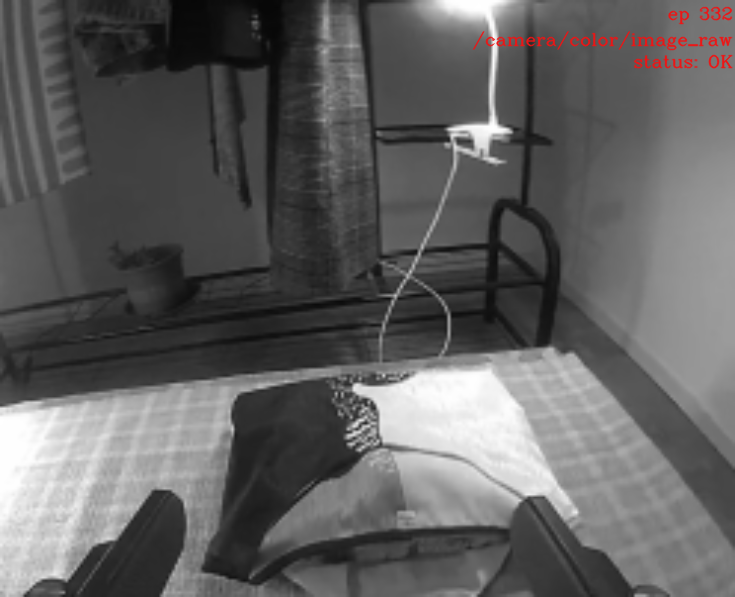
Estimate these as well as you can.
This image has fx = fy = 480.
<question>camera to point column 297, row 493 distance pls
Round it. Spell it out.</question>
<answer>Thirty-three centimetres</answer>
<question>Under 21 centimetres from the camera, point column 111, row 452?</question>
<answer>No</answer>
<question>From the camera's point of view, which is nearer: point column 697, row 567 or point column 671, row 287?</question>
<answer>Point column 697, row 567</answer>
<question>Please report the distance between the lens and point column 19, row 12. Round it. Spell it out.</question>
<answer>Sixty-one centimetres</answer>
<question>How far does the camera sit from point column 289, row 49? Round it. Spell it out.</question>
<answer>Sixty-one centimetres</answer>
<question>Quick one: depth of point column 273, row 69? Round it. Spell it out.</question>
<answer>Sixty-six centimetres</answer>
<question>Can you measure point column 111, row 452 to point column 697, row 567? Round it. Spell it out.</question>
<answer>Fifty-eight centimetres</answer>
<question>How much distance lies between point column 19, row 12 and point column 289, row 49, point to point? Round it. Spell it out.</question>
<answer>Fifty-eight centimetres</answer>
